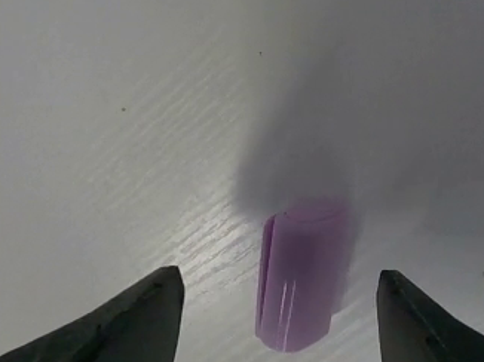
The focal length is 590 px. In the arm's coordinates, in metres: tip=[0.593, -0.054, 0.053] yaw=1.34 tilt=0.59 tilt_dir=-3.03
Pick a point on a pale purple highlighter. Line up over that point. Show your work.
Pale purple highlighter: at (305, 252)
Going straight down, the gripper lands at: (295, 252)
Error right in the image: about 0.003 m
Error up in the image: about 0.000 m
Image right, in the arm's axes = (cos(yaw), sin(yaw)) = (cos(1.34), sin(1.34)) = (0.229, 0.973)
Image up, in the arm's axes = (-sin(yaw), cos(yaw)) = (-0.973, 0.229)
Move = error right * image right + error up * image up = 0.003 * (0.229, 0.973) + 0.000 * (-0.973, 0.229) = (0.001, 0.003) m
New position = tip + move = (0.593, -0.054) + (0.001, 0.003) = (0.594, -0.051) m
Distance to move = sqrt(0.001^2 + 0.003^2) = 0.003 m
Lined up already (within 0.02 m)? 0.003 < 0.02, so yes
